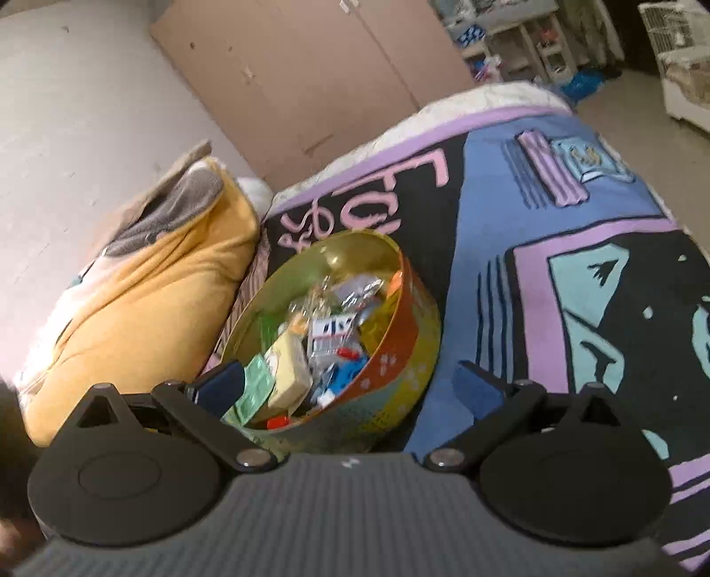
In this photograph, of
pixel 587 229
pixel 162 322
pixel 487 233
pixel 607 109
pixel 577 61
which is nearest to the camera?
pixel 587 229

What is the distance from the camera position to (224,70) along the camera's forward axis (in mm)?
1780

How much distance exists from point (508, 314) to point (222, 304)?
523mm

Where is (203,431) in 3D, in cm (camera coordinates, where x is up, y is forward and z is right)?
(-3.3, 6.3, -3.3)

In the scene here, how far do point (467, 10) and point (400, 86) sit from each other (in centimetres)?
86.5

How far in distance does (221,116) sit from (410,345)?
7.685 feet

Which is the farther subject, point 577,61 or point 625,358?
point 577,61

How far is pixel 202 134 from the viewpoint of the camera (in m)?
1.87

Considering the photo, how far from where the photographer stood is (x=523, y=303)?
0.902 ft

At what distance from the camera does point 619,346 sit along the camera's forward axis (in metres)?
0.19

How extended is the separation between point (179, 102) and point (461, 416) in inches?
92.22

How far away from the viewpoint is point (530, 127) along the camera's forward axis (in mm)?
455

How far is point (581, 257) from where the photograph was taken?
0.855 feet

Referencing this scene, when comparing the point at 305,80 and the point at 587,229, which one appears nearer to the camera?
the point at 587,229

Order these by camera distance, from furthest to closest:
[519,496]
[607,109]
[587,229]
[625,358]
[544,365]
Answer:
1. [607,109]
2. [587,229]
3. [544,365]
4. [625,358]
5. [519,496]

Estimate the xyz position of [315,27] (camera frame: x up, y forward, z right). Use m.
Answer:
(1.554, 1.562, -0.219)

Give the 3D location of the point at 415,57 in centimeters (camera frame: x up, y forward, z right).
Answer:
(135.1, 161.4, 38.2)

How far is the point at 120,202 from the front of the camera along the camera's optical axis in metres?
1.24

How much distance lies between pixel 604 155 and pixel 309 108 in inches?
77.24

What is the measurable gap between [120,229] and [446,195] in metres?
0.66

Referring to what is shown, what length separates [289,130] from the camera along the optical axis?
2.04 meters

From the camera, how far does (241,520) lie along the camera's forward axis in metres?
0.04

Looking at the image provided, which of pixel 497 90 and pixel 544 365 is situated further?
pixel 497 90
